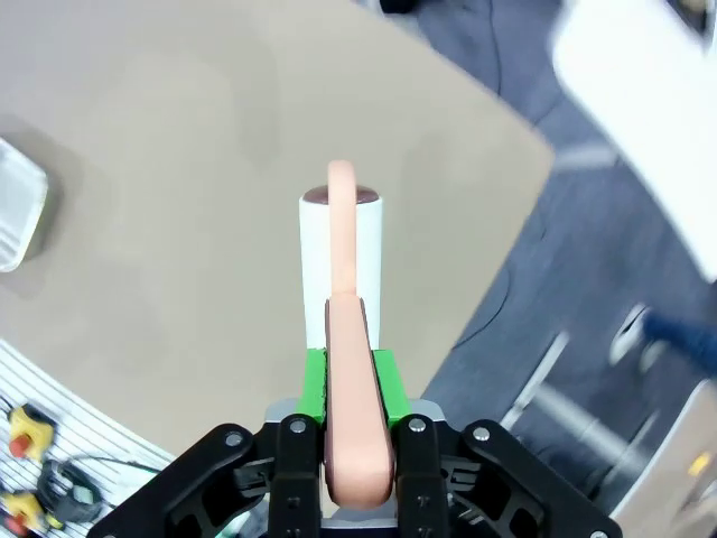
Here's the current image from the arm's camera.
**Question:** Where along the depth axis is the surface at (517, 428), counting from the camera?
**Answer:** 1.657 meters.

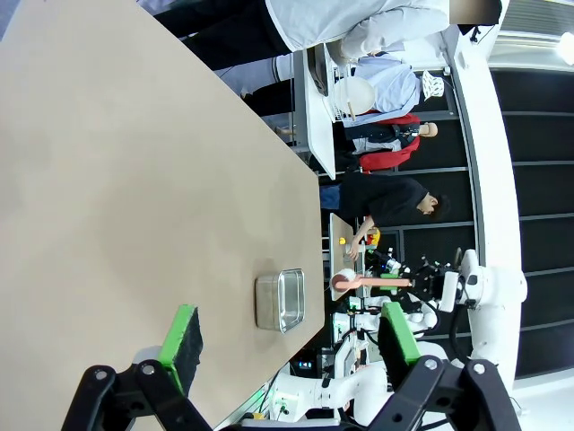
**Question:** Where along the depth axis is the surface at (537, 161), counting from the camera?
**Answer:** 3.721 meters.

